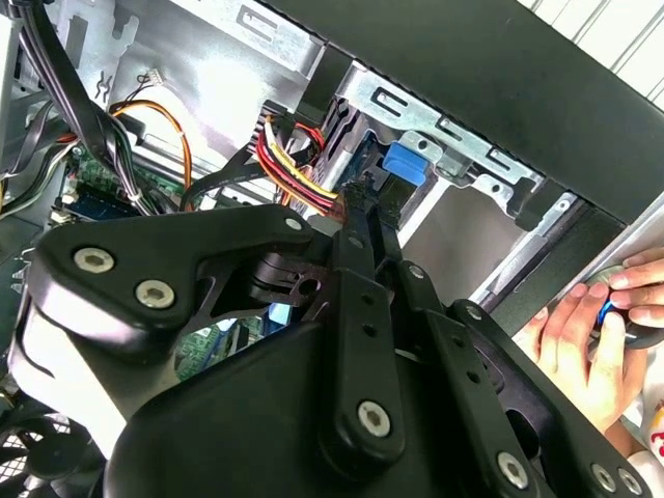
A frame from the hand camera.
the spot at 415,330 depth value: 10 cm
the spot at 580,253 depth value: 16 cm
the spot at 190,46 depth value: 27 cm
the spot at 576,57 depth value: 12 cm
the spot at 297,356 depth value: 8 cm
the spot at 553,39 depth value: 12 cm
